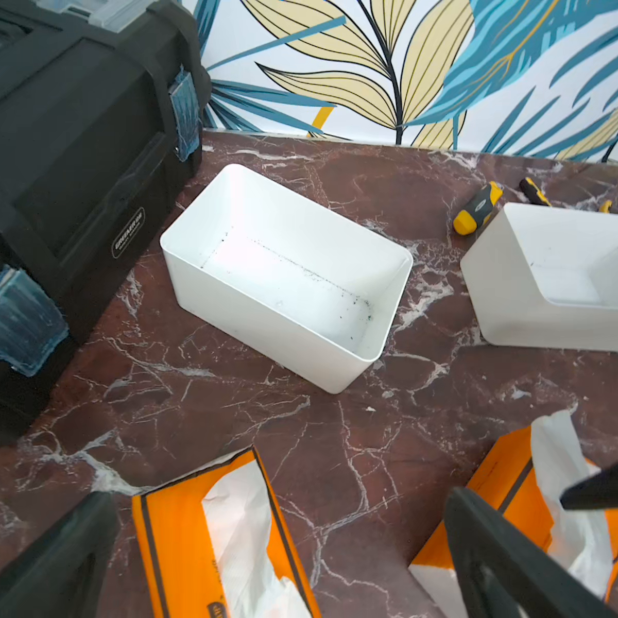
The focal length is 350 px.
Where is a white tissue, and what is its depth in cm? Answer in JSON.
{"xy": [261, 595], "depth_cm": 20.3}
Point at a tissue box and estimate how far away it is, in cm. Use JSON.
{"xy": [182, 567], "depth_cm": 20.9}
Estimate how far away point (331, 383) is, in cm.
33.8
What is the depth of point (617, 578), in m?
0.314
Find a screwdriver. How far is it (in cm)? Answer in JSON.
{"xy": [474, 215], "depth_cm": 49.4}
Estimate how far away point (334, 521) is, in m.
0.304
